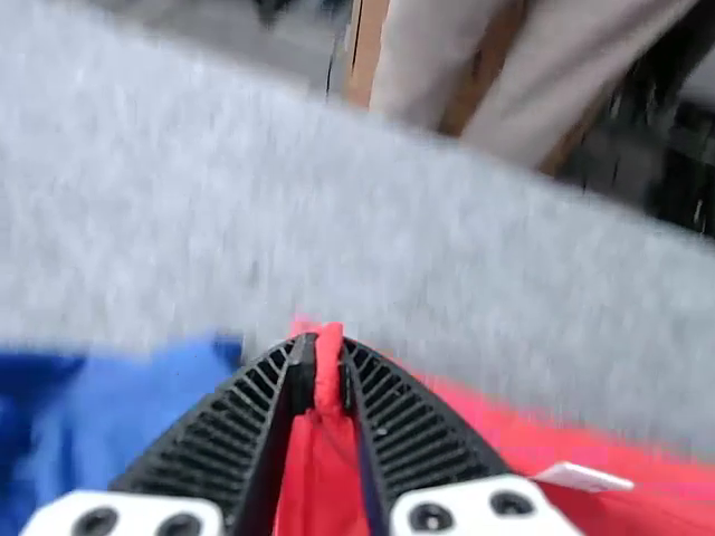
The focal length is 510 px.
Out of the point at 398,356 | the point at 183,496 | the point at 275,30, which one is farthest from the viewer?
the point at 275,30

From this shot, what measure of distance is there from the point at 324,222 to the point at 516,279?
11.3 centimetres

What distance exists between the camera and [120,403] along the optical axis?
0.249 m

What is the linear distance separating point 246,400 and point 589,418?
20.5cm

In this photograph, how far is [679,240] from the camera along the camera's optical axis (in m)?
0.294

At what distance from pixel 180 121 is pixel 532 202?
0.759ft

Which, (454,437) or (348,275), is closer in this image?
(454,437)

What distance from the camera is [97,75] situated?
359 millimetres

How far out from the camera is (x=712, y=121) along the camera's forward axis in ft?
3.888

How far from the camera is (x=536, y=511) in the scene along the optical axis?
7.3 centimetres

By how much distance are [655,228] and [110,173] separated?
1.079 feet

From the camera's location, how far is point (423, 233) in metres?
0.296

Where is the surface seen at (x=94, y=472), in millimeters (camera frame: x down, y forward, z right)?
(96, 233, -114)

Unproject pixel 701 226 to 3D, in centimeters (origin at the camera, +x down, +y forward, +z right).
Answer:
(-7.2, 103.3, 72.3)

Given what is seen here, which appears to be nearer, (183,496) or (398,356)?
(183,496)

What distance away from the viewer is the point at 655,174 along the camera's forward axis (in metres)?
1.139

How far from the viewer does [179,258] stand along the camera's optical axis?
0.287 m

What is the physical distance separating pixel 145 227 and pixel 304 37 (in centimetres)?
113.2

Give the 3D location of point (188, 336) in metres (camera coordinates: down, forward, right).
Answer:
(0.039, 0.265, -0.081)

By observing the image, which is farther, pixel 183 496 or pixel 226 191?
pixel 226 191

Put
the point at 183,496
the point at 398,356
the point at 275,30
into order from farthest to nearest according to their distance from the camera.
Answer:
the point at 275,30 > the point at 398,356 > the point at 183,496

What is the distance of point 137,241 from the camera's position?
0.292 m

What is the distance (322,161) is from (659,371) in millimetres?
220
